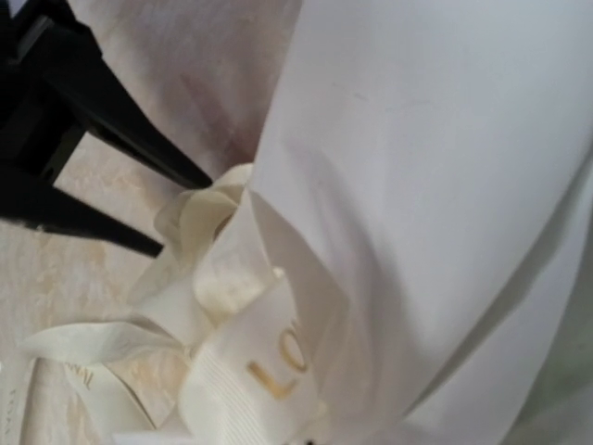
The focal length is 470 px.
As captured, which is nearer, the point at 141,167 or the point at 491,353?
the point at 491,353

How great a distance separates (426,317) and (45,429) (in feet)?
0.890

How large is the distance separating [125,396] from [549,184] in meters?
0.218

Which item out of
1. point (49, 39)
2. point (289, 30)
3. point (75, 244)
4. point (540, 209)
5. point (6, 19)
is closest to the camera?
point (540, 209)

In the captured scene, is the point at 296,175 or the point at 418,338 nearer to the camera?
the point at 418,338

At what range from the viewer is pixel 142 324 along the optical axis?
0.757ft

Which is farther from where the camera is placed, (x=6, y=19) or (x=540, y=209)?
(x=6, y=19)

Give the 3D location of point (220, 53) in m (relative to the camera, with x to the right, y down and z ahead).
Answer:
(-0.040, -0.095, 0.254)

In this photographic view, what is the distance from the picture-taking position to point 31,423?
27.8cm

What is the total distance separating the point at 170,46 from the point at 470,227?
9.68 inches

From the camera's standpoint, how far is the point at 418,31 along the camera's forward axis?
11.6 cm

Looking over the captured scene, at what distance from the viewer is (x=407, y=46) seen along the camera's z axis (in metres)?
0.120

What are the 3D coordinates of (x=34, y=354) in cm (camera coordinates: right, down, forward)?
(-17.2, 8.8, 28.6)

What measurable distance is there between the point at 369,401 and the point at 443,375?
21 millimetres

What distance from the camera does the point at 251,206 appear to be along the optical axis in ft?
0.467

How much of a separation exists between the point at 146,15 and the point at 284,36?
0.144 metres

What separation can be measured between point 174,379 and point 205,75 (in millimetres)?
162

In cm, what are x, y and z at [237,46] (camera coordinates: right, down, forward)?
(-2.9, -9.6, 24.7)

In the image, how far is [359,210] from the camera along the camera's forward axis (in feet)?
0.413

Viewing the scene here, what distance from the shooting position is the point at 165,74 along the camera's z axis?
279 mm

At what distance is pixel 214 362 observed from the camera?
0.290ft

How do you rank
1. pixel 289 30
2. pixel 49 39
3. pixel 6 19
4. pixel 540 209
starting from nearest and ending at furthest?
pixel 540 209, pixel 6 19, pixel 49 39, pixel 289 30

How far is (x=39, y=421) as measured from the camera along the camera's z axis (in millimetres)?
273
